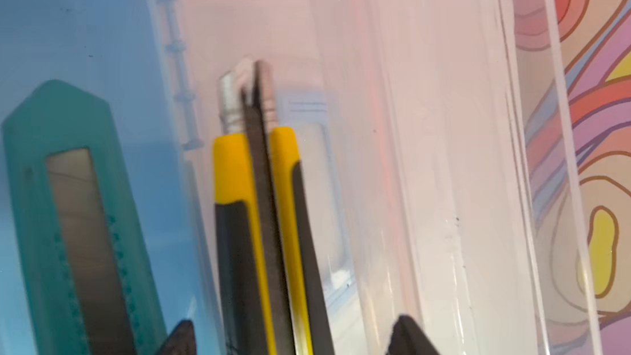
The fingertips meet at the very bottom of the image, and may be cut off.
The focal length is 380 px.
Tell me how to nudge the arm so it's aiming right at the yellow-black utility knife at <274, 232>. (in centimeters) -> left: 0.5, up: 0.1
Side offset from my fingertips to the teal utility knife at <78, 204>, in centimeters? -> left: 5.3
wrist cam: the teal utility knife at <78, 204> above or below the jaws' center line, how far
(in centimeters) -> up: 2.8
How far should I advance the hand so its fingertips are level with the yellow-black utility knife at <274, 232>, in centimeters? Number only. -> 3.7
